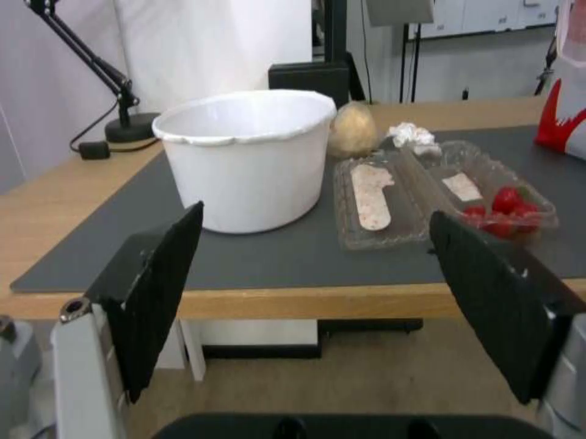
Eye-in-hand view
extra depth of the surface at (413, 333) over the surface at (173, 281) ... 47.5 in
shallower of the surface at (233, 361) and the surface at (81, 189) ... The surface at (81, 189)
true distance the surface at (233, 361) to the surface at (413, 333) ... 31.3 in
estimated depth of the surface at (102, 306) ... 2.9 in
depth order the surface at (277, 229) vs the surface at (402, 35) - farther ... The surface at (402, 35)
